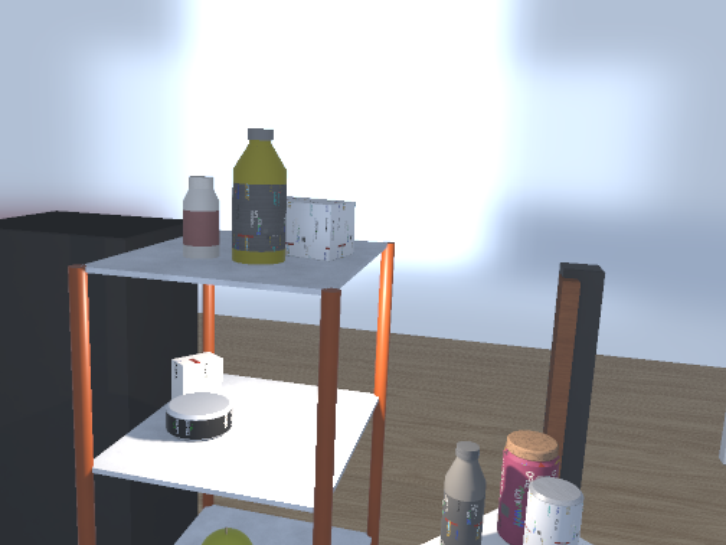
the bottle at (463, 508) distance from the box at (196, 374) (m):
0.39
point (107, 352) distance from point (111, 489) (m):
0.36
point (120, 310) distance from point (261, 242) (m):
0.92
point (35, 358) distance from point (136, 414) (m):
0.29
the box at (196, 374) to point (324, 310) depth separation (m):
0.25
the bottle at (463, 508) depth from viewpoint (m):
0.86
